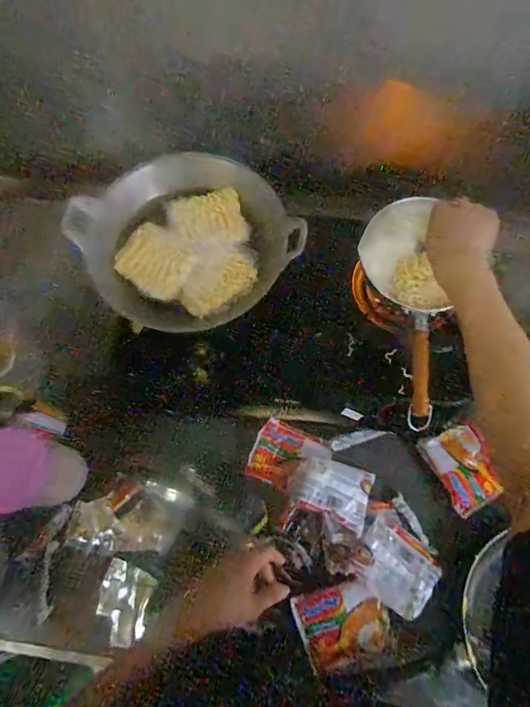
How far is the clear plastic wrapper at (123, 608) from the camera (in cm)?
66.2
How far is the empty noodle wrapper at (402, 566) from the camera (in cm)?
64.7
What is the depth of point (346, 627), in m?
0.62
